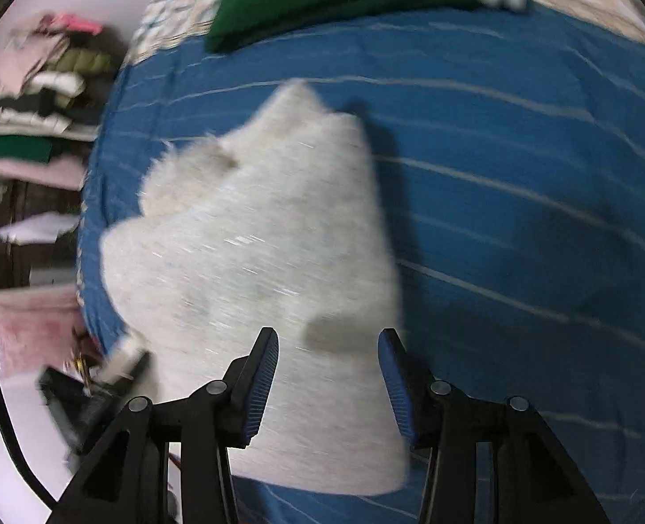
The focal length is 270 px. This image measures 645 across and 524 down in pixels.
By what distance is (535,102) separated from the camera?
14.1cm

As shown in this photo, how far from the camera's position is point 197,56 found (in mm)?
362

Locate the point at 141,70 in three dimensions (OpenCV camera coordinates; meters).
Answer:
(-0.523, -0.549, 0.506)

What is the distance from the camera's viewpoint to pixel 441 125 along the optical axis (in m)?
0.186

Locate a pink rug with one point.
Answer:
(33, 323)

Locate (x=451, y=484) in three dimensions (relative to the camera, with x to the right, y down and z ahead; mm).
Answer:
(30, 52, 42)

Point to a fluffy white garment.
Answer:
[263, 248]

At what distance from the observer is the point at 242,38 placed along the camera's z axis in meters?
0.286

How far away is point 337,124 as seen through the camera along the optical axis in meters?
0.181

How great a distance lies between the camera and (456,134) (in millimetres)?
181

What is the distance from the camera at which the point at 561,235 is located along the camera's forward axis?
5.60 inches

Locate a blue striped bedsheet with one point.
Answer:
(528, 185)

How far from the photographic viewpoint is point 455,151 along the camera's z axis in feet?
0.597
